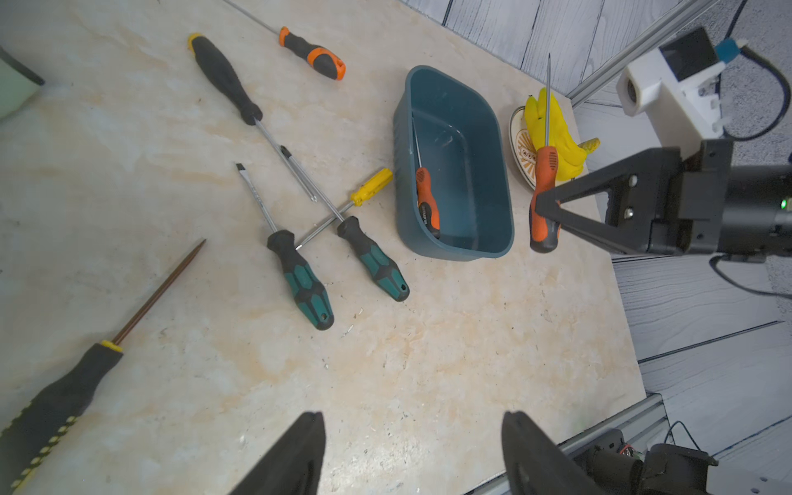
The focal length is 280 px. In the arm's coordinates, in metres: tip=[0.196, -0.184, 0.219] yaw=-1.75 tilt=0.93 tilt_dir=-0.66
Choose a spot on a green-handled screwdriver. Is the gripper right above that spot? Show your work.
Green-handled screwdriver: pixel (309, 293)
Going straight down, the gripper lands at: (290, 380)
Offset right in the picture ≈ 0.003 m
Offset up in the picture ≈ 0.073 m
Picture right, in the arm's axes = (cos(yaw), sin(yaw)) = (cos(-1.75), sin(-1.75)) = (-0.178, -0.984)
Picture up, in the arm's axes = (-sin(yaw), cos(yaw)) = (0.984, -0.178)
Move = offset right · picture right + offset up · picture up = 0.003 · (-0.178, -0.984) + 0.073 · (0.984, -0.178) = (0.071, -0.016) m
Target = tip + move = (0.196, -0.184) + (0.071, -0.016) = (0.267, -0.200) m
Length of the move = √(0.071² + (-0.016)²) = 0.073 m
Lined up (within 0.02 m)? 0.073 ≥ 0.02, so no
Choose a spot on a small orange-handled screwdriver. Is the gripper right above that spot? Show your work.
Small orange-handled screwdriver: pixel (545, 229)
Going straight down, the gripper lands at: (290, 380)
Offset right in the picture ≈ 0.151 m
Offset up in the picture ≈ 0.112 m
Picture right, in the arm's axes = (cos(yaw), sin(yaw)) = (cos(-1.75), sin(-1.75)) = (-0.178, -0.984)
Picture up, in the arm's axes = (-sin(yaw), cos(yaw)) = (0.984, -0.178)
Move = offset right · picture right + offset up · picture up = 0.151 · (-0.178, -0.984) + 0.112 · (0.984, -0.178) = (0.083, -0.169) m
Target = tip + move = (0.196, -0.184) + (0.083, -0.169) = (0.279, -0.353) m
Length of the move = √(0.083² + (-0.169)²) = 0.188 m
Lined up (within 0.02 m)? 0.188 ≥ 0.02, so no
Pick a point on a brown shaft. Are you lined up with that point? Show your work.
Brown shaft: pixel (185, 262)
Going straight down, the gripper lands at: (290, 380)
Offset right in the picture ≈ -0.098 m
Offset up in the picture ≈ 0.093 m
Picture right, in the arm's axes = (cos(yaw), sin(yaw)) = (cos(-1.75), sin(-1.75)) = (-0.178, -0.984)
Picture up, in the arm's axes = (-sin(yaw), cos(yaw)) = (0.984, -0.178)
Move = offset right · picture right + offset up · picture up = -0.098 · (-0.178, -0.984) + 0.093 · (0.984, -0.178) = (0.109, 0.080) m
Target = tip + move = (0.196, -0.184) + (0.109, 0.080) = (0.305, -0.104) m
Length of the move = √(0.109² + 0.080²) = 0.135 m
Lined up (within 0.02 m)? 0.135 ≥ 0.02, so no
